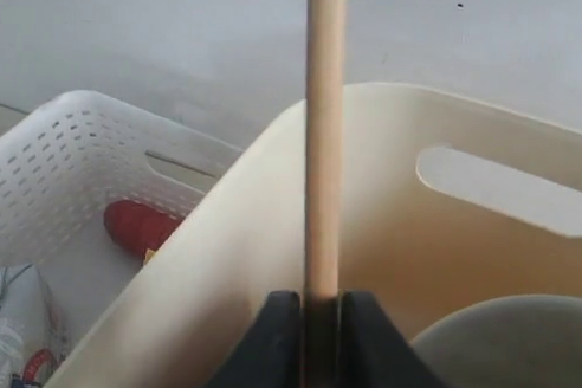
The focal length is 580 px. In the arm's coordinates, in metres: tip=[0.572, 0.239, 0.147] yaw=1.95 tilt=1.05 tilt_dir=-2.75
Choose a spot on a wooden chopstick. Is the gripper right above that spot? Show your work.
Wooden chopstick: at (327, 89)
Going straight down, the gripper lands at: (324, 334)
Error right in the image: about 0.001 m
Error up in the image: about 0.020 m
Image right, in the arm's axes = (cos(yaw), sin(yaw)) = (cos(1.95), sin(1.95)) = (-0.370, 0.929)
Image up, in the arm's axes = (-sin(yaw), cos(yaw)) = (-0.929, -0.370)
Move = error right * image right + error up * image up = 0.001 * (-0.370, 0.929) + 0.020 * (-0.929, -0.370) = (-0.019, -0.006) m
Goal = tip + move = (0.572, 0.239) + (-0.019, -0.006) = (0.553, 0.233) m
Length of the move = sqrt((-0.019)^2 + (-0.006)^2) = 0.01992 m
Lined up (within 0.02 m)? 0.01992 < 0.02, so yes
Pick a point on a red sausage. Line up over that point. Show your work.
Red sausage: at (141, 227)
Going straight down, the gripper lands at: (324, 334)
Error right in the image: about -0.102 m
Error up in the image: about 0.139 m
Image right, in the arm's axes = (cos(yaw), sin(yaw)) = (cos(1.95), sin(1.95)) = (-0.370, 0.929)
Image up, in the arm's axes = (-sin(yaw), cos(yaw)) = (-0.929, -0.370)
Move = error right * image right + error up * image up = -0.102 * (-0.370, 0.929) + 0.139 * (-0.929, -0.370) = (-0.091, -0.146) m
Goal = tip + move = (0.572, 0.239) + (-0.091, -0.146) = (0.481, 0.093) m
Length of the move = sqrt((-0.091)^2 + (-0.146)^2) = 0.172 m
Lined up before moving (within 0.02 m)? 0.172 >= 0.02, so no
